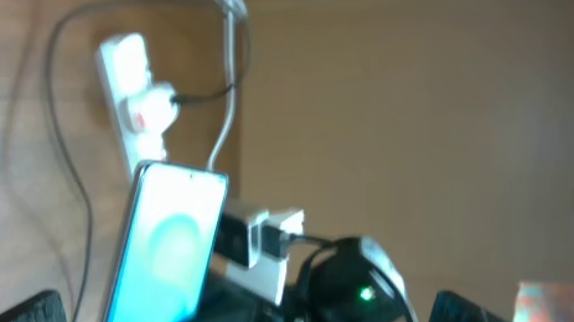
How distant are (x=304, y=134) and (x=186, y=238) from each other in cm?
73.7

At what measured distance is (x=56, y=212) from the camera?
1.178 ft

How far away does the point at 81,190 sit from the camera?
39.3cm

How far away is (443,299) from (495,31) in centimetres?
88.6

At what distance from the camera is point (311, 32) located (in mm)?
892

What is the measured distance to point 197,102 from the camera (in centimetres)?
69.1

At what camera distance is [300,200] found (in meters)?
0.956

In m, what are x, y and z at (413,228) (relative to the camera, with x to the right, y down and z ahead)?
(0.282, 0.152, 0.928)

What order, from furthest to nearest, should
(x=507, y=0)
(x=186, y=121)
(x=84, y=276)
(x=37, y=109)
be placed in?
(x=507, y=0) → (x=186, y=121) → (x=84, y=276) → (x=37, y=109)

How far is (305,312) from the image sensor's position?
287 millimetres

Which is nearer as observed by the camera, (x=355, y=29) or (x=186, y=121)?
(x=186, y=121)

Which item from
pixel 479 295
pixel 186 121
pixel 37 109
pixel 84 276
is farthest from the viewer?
pixel 479 295

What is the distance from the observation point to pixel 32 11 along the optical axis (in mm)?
320

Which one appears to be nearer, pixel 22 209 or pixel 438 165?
pixel 22 209

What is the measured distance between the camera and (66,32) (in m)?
0.361

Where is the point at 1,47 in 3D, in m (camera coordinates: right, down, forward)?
(-0.220, -0.088, 0.293)

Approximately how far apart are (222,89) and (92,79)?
0.424 m

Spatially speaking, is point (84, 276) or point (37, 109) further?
point (84, 276)

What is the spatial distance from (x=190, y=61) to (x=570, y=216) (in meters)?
0.830

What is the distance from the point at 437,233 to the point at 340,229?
0.212 metres

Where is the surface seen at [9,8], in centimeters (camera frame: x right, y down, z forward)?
(-21.8, -12.1, 29.8)

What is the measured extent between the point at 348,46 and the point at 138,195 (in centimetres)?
78.0

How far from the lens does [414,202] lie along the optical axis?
0.918 meters
